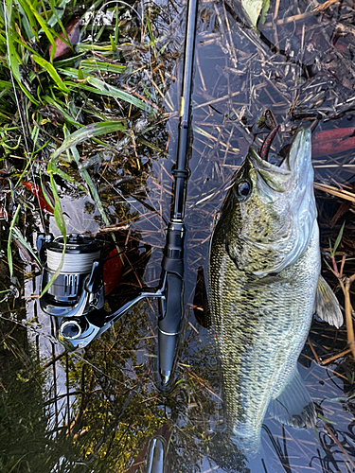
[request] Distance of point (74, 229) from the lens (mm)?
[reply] roughly 371 millimeters
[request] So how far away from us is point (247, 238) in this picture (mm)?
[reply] roughly 273 millimeters
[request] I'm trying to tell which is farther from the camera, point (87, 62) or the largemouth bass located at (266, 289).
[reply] point (87, 62)
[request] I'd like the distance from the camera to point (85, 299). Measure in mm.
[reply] roughly 301 millimeters
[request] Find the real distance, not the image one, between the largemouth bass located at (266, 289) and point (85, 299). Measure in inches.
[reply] roughly 6.8 inches
